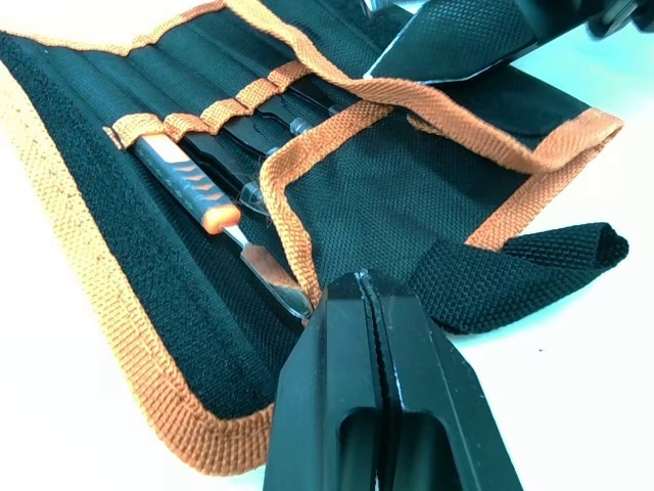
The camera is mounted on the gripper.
Input: Find the depth of the surface at (x=567, y=158). Roughly is fine. Spell it out.
Output: five inches
Input: Find the depth of the surface at (x=360, y=55). Roughly is fine. Spell it out.
Output: six inches
Input: Find the depth of the surface at (x=534, y=389). Roughly is fine. Spell it out.
Output: four inches
Input: Find the depth of the surface at (x=351, y=279). Roughly is fine. Spell it out.
Output: four inches
